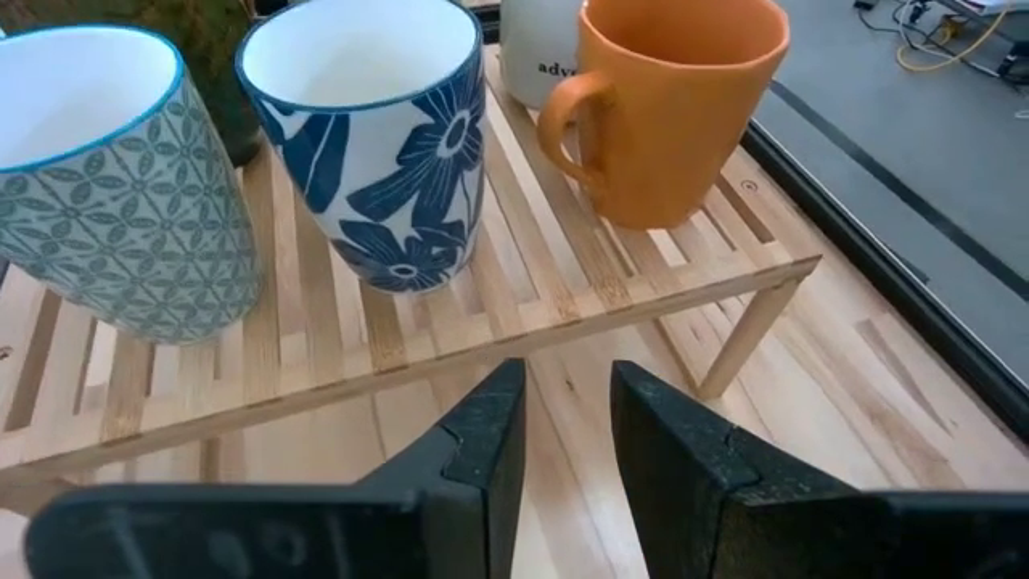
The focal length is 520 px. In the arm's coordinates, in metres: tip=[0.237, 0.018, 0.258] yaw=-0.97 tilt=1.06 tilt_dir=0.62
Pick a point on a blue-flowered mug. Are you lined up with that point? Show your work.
Blue-flowered mug: at (388, 135)
Where the gripper would land if lowered vertically: (551, 528)
Offset right in the picture ≈ -0.052 m
Offset up in the picture ≈ 0.092 m
Picture right, in the arm's axes = (cos(yaw), sin(yaw)) = (cos(-0.97), sin(-0.97)) = (0.565, -0.825)
Picture up, in the arm's axes = (-sin(yaw), cos(yaw)) = (0.825, 0.565)
Move = offset right × picture right + offset up × picture up = -0.052 × (0.565, -0.825) + 0.092 × (0.825, 0.565) = (0.047, 0.095) m
New position = tip + move = (0.237, 0.018) + (0.047, 0.095) = (0.284, 0.113) m
Length of the move = √(0.047² + 0.095²) = 0.106 m
Lined up (within 0.02 m)? 0.106 ≥ 0.02, so no
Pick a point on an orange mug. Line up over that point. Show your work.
Orange mug: at (684, 97)
Where the gripper would land if lowered vertically: (551, 528)
Offset right in the picture ≈ 0.056 m
Offset up in the picture ≈ 0.136 m
Picture right, in the arm's axes = (cos(yaw), sin(yaw)) = (cos(-0.97), sin(-0.97)) = (0.565, -0.825)
Picture up, in the arm's axes = (-sin(yaw), cos(yaw)) = (0.825, 0.565)
Move = offset right × picture right + offset up × picture up = 0.056 × (0.565, -0.825) + 0.136 × (0.825, 0.565) = (0.144, 0.031) m
New position = tip + move = (0.237, 0.018) + (0.144, 0.031) = (0.381, 0.049) m
Length of the move = √(0.144² + 0.031²) = 0.147 m
Lined up before moving (within 0.02 m)? 0.147 ≥ 0.02, so no
